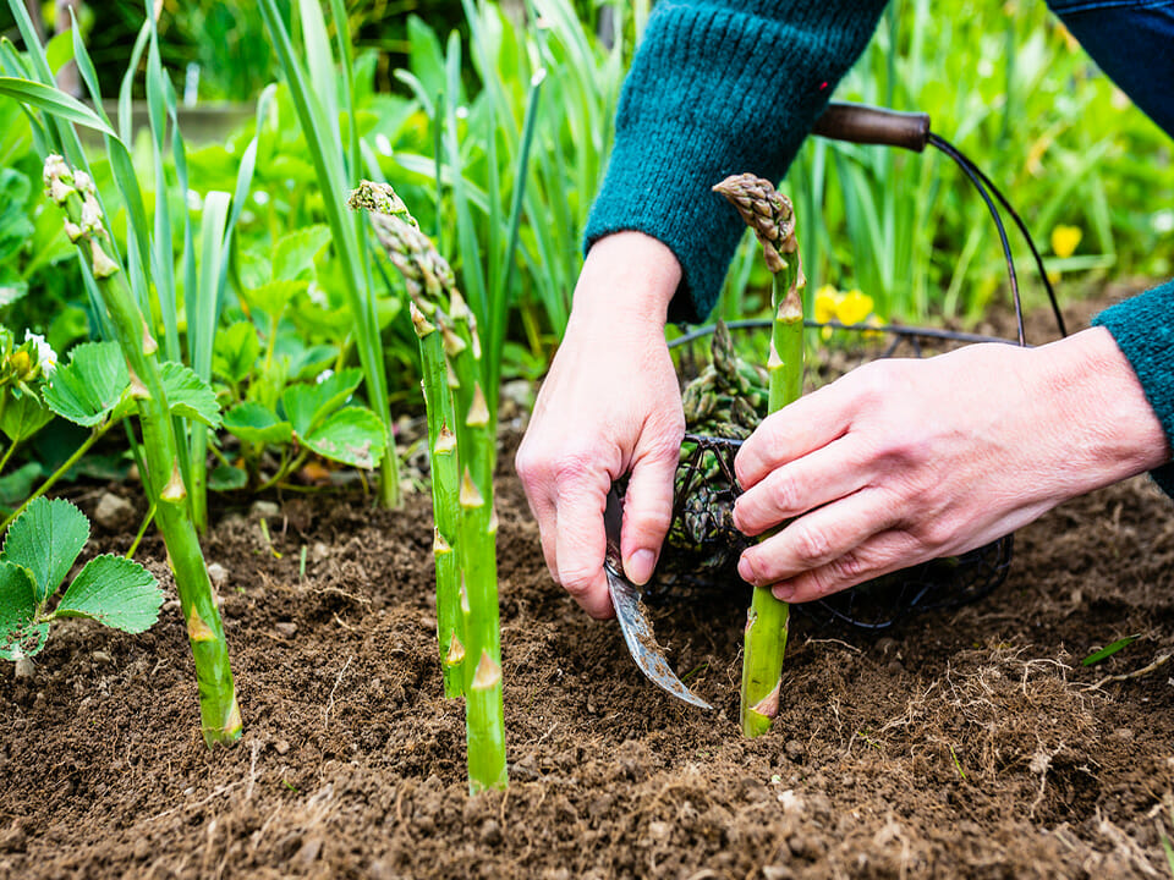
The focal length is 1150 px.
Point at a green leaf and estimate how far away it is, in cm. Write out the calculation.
Position in the image: (114, 594)
Opposite edges: (65, 592), (162, 598)
Apparent size = √((162 − 65)² + (598 − 592)²) = 97 px
Actual size ≈ 4.0 cm
Depth = focal length × actual size / apparent size = 1150 × 4.0 / 97 = 47.4 cm
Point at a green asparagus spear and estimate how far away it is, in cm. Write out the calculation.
Position in the image: (472, 471)
Opposite edges: (389, 187), (502, 784)
Apparent size = √((502 − 389)² + (784 − 187)²) = 608 px
Actual size ≈ 21.1 cm
Depth = focal length × actual size / apparent size = 1150 × 21.1 / 608 = 39.9 cm
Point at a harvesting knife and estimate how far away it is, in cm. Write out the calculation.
Position in the image: (637, 614)
Opposite edges: (608, 494), (686, 702)
Apparent size = √((686 − 608)² + (702 − 494)²) = 222 px
Actual size ≈ 9.2 cm
Depth = focal length × actual size / apparent size = 1150 × 9.2 / 222 = 47.7 cm
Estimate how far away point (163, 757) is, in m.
0.476
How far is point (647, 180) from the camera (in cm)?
57.9
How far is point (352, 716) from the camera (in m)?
0.499
